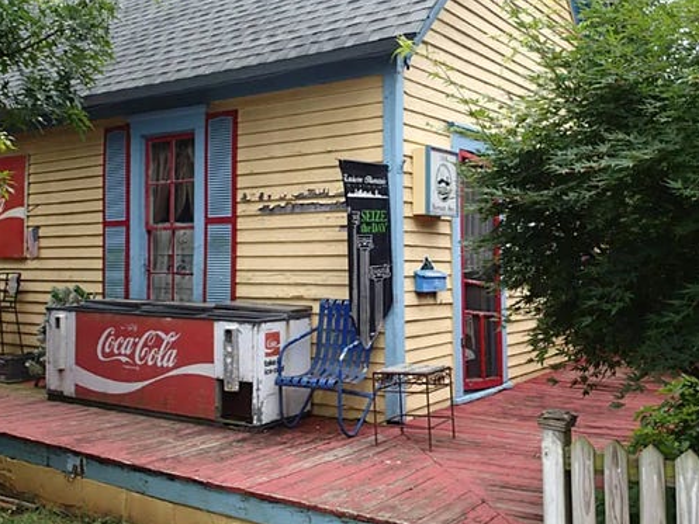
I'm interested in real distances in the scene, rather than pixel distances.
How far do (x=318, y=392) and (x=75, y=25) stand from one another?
3.53 m

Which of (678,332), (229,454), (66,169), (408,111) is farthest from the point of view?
(66,169)

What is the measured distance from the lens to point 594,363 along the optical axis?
3.61 metres

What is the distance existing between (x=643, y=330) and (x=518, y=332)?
4.60 meters

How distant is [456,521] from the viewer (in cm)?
362

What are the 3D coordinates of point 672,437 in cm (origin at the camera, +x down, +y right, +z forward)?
(96, 176, 418)

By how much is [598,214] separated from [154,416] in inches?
171

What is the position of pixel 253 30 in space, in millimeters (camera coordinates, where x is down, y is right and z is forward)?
(-2177, -898, 6904)

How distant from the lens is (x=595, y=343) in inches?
138

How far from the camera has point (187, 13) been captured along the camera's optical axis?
8244 millimetres

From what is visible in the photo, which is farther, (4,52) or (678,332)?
(4,52)

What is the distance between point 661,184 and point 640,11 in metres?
0.68

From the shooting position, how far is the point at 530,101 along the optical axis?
138 inches

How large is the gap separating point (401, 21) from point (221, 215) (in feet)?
7.93

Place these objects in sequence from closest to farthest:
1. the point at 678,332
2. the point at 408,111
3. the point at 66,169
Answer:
1. the point at 678,332
2. the point at 408,111
3. the point at 66,169

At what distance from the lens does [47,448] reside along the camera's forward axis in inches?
202

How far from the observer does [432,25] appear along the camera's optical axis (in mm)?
6350

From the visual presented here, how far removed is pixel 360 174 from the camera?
217 inches

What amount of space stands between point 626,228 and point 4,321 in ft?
25.2

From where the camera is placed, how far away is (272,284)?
255 inches

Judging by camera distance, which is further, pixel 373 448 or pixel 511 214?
pixel 373 448

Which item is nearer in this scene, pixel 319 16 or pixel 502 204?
pixel 502 204

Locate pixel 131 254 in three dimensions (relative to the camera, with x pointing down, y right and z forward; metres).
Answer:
(-0.07, -2.24, 7.52)
